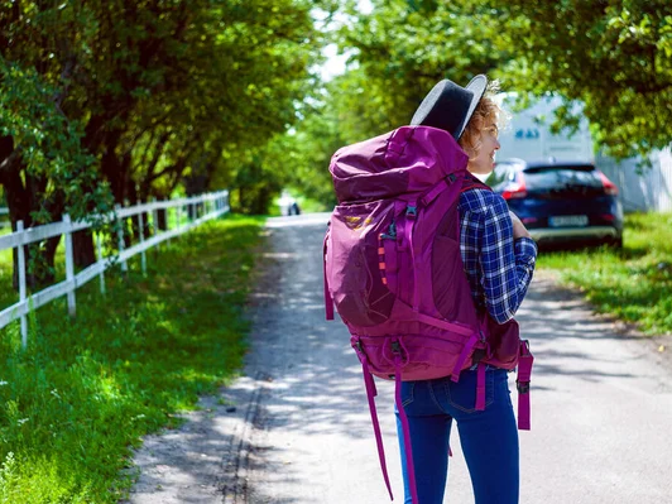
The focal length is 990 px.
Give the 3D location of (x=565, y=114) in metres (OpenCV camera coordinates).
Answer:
(3.10, -1.86, 13.40)

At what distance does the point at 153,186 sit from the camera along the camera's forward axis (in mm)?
34305

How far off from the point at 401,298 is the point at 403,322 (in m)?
0.09

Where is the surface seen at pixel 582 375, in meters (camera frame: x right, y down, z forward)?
(1.95, 0.98, 7.82)

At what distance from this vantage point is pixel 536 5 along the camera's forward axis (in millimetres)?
11834

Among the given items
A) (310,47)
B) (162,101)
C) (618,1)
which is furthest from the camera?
(310,47)

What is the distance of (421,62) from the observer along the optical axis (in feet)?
62.7

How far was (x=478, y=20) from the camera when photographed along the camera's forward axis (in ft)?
48.8

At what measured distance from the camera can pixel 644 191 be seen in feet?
78.0

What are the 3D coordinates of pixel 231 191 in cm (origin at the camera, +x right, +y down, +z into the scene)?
(-683, -397, 6526)

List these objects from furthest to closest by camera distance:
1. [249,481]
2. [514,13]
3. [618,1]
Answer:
[514,13], [618,1], [249,481]

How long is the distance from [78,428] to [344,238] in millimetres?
3425

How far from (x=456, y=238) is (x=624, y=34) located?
725cm

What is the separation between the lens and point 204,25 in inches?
552

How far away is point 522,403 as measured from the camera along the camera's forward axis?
313 cm

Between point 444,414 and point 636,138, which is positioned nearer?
point 444,414

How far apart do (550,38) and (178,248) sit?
34.1 ft

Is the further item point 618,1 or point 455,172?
point 618,1

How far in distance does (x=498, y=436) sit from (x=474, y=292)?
0.43 metres

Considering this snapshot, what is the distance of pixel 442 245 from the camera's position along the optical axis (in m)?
2.80

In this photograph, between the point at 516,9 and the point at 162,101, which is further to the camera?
the point at 162,101

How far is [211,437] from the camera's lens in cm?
626

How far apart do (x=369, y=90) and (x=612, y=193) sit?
858cm
